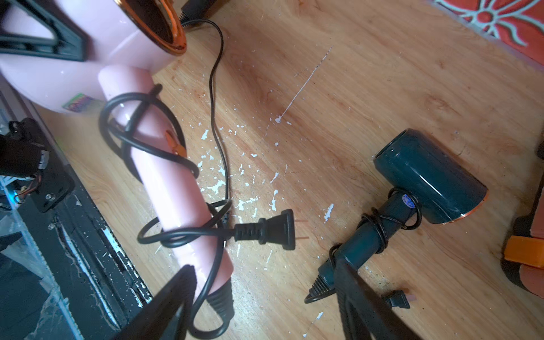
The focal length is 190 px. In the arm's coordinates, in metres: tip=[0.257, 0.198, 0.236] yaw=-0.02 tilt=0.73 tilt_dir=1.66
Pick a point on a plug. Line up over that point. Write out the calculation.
Plug: pixel (273, 229)
Where the gripper would land: (280, 236)
Offset right in the picture: about 0.001 m
Offset up in the picture: about 0.018 m
Picture right, in the arm's axes = (cos(yaw), sin(yaw)) = (cos(-0.02), sin(-0.02)) = (1.000, -0.020)
Picture up, in the arm's axes = (-sin(yaw), cos(yaw)) = (0.020, 1.000)
Move = offset right * picture right + offset up * picture up = 0.001 * (1.000, -0.020) + 0.018 * (0.020, 1.000) = (0.001, 0.018) m
Goal = tip + move = (0.257, 0.198) + (0.001, 0.018) = (0.258, 0.216) m
Length of the move = sqrt(0.001^2 + 0.018^2) = 0.018 m
Lined up before the move (within 0.02 m)? 0.018 < 0.02, so yes
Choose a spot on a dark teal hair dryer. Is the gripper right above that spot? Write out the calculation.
Dark teal hair dryer: pixel (426, 182)
Where the gripper would land: (280, 236)
Offset right in the picture: about 0.191 m
Offset up in the picture: about 0.070 m
Picture right, in the arm's axes = (cos(yaw), sin(yaw)) = (cos(-0.02), sin(-0.02)) = (1.000, -0.020)
Picture up, in the arm's axes = (-sin(yaw), cos(yaw)) = (0.020, 1.000)
Move = offset right * picture right + offset up * picture up = 0.191 * (1.000, -0.020) + 0.070 * (0.020, 1.000) = (0.192, 0.066) m
Goal = tip + move = (0.257, 0.198) + (0.192, 0.066) = (0.449, 0.264) m
Length of the move = sqrt(0.192^2 + 0.066^2) = 0.203 m
Lined up (within 0.02 m)? 0.203 >= 0.02, so no
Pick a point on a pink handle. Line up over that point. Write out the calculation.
Pink handle: pixel (168, 182)
Where the gripper would land: (280, 236)
Offset right in the picture: about -0.071 m
Offset up in the picture: about 0.048 m
Picture right, in the arm's axes = (cos(yaw), sin(yaw)) = (cos(-0.02), sin(-0.02)) = (1.000, -0.020)
Picture up, in the arm's axes = (-sin(yaw), cos(yaw)) = (0.020, 1.000)
Move = offset right * picture right + offset up * picture up = -0.071 * (1.000, -0.020) + 0.048 * (0.020, 1.000) = (-0.070, 0.049) m
Goal = tip + move = (0.257, 0.198) + (-0.070, 0.049) = (0.187, 0.247) m
Length of the move = sqrt((-0.070)^2 + 0.049^2) = 0.085 m
Lined up before the move (within 0.02 m)? 0.085 >= 0.02, so no
